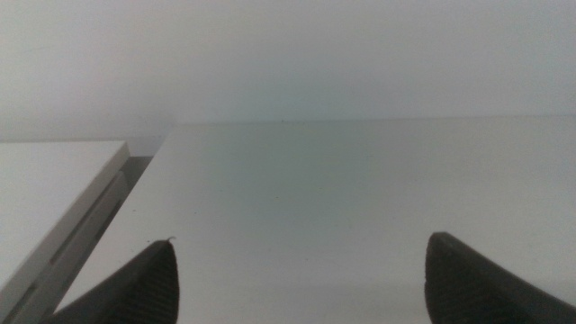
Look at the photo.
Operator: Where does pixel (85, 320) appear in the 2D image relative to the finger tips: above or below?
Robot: below
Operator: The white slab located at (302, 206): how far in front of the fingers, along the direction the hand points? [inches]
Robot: approx. 11.4 inches
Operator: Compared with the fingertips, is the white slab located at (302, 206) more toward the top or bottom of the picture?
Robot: top
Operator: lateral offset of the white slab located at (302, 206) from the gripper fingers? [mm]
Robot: 13 millimeters right
